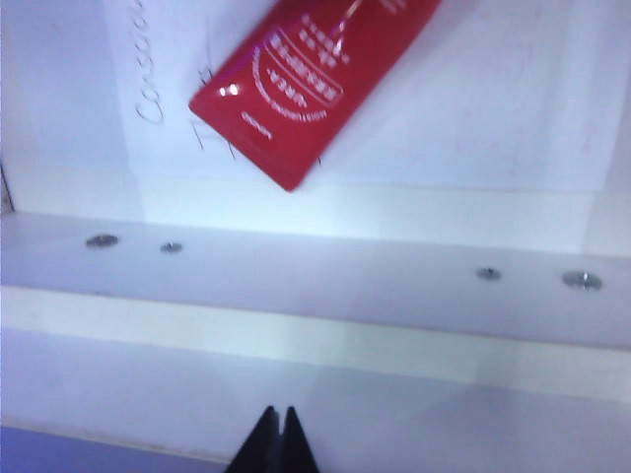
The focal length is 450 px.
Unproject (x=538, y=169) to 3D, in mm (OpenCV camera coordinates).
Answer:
(84, -25, 173)

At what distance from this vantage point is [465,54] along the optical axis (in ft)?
0.508

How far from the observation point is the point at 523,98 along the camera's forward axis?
6.28 inches

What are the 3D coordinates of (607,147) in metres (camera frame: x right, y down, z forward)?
(0.105, -0.032, 0.165)

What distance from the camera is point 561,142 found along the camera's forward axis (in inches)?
6.55

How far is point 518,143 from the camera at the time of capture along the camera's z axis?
6.64 inches

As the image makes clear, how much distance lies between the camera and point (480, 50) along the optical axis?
0.154m

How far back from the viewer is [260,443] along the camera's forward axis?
0.272 feet

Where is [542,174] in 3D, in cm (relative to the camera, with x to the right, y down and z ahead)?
(8.5, -2.3, 17.4)

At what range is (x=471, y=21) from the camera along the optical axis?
150mm

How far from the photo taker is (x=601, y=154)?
0.548 ft

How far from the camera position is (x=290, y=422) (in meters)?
0.089
